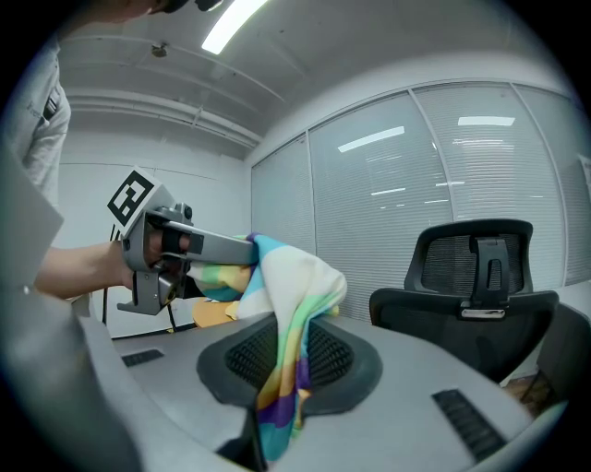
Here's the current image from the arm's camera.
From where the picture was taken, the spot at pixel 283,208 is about 5 feet away.
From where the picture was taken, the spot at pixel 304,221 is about 4 feet away.
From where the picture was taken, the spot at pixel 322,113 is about 4 feet away.
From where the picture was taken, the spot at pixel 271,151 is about 5 feet away.
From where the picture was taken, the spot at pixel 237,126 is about 5 feet away.
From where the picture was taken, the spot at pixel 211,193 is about 5 feet away.
